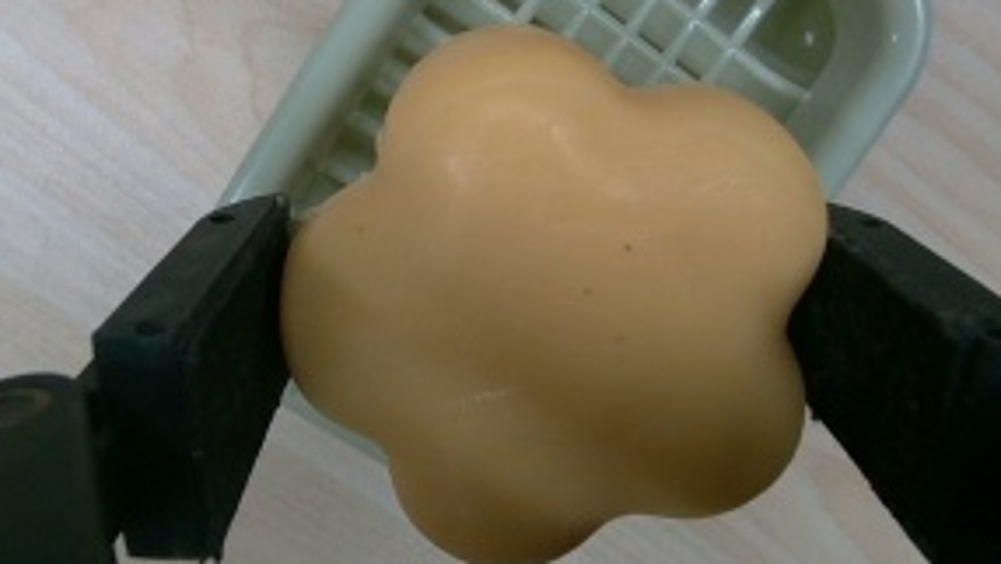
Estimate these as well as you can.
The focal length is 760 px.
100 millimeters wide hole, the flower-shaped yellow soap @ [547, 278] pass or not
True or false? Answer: true
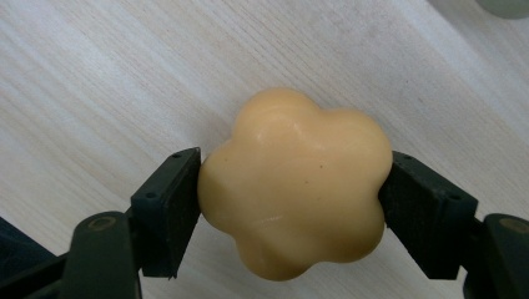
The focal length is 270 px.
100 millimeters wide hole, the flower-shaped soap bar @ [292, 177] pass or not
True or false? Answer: true
